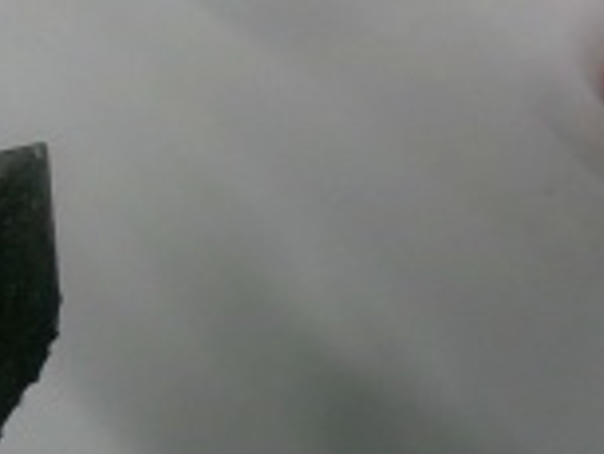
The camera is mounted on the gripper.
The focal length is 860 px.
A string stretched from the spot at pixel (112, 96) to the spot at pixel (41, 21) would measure 2.5cm.
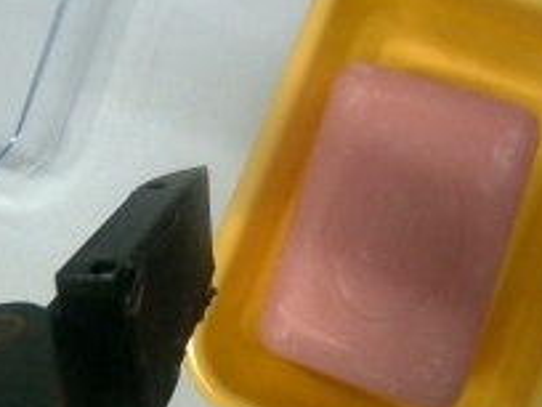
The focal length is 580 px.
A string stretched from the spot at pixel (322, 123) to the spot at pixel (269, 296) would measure 4.5cm.
